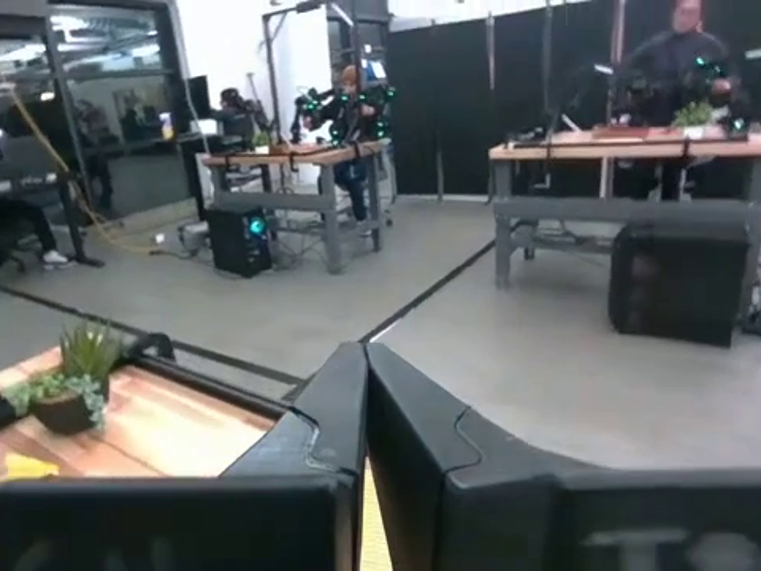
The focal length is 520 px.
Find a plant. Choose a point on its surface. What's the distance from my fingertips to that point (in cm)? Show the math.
Where the fingertips would meet: at (372, 369), depth ≈ 10.9 cm
Plant: at (48, 387), depth ≈ 63.6 cm
Ahead = object depth - fingertip depth = 63.6 - 10.9 = 52.7 cm
Right of the fingertips ≈ -34.9 cm
Down from the fingertips ≈ 11.3 cm
Total distance = sqrt(ahead^2 + right^2 + down^2) = sqrt(52.7^2 + (-34.9)^2 + 11.3^2) = 64.2 cm
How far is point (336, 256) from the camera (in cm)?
362.0
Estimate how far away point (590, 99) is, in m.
3.083
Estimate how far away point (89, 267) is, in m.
4.276
